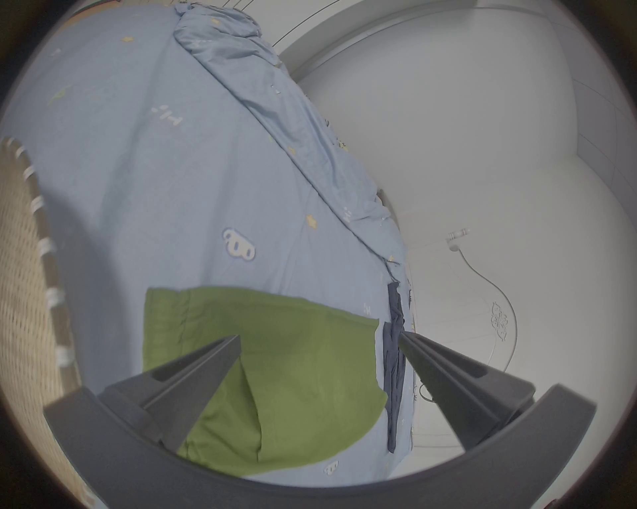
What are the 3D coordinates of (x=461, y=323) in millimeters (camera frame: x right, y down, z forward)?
(853, 411, 790)

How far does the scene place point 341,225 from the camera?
496mm

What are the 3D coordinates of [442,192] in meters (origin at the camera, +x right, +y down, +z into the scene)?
(1.203, -0.598, 1.378)

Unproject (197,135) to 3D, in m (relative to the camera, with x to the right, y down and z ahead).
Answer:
(-0.179, -0.178, 0.189)

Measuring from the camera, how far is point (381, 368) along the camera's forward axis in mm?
477

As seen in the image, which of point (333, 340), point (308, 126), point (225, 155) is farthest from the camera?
point (308, 126)

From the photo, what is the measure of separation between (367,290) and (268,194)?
0.41 meters

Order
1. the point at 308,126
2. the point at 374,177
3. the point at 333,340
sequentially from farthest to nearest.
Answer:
the point at 374,177
the point at 308,126
the point at 333,340

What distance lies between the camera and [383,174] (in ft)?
4.57

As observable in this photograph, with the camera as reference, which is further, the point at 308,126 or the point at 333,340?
the point at 308,126

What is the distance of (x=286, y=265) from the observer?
0.910 ft

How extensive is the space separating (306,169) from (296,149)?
2.31 inches

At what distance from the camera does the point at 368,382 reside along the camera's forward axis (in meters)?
0.36

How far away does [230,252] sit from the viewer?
7.99 inches

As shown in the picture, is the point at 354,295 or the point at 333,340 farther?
the point at 354,295

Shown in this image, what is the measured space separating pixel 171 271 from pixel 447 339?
1224mm

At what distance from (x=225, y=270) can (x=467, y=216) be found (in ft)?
5.46

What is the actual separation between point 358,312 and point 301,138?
48.0 centimetres

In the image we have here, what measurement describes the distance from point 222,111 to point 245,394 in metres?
0.43

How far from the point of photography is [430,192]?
1.42m

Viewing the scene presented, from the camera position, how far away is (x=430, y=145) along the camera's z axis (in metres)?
1.09

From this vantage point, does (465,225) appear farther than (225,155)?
Yes

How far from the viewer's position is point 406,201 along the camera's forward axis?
5.121 ft
